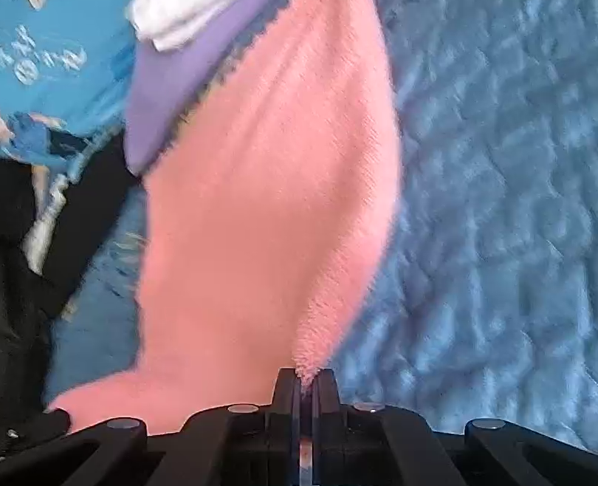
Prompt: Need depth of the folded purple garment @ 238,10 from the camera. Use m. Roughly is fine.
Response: The range from the camera to the folded purple garment @ 238,10 is 0.43 metres.

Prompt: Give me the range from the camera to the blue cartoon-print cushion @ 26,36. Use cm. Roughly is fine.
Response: From the lens, the blue cartoon-print cushion @ 26,36 is about 67 centimetres away.

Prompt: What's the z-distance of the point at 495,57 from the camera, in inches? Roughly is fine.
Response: The point at 495,57 lies at roughly 9 inches from the camera.

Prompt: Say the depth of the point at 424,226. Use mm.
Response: The point at 424,226 is at a depth of 227 millimetres.

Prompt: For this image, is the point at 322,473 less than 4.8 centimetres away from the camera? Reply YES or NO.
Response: NO

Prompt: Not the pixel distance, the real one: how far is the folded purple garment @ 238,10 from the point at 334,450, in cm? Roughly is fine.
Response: distance from the folded purple garment @ 238,10 to the point at 334,450 is roughly 41 centimetres

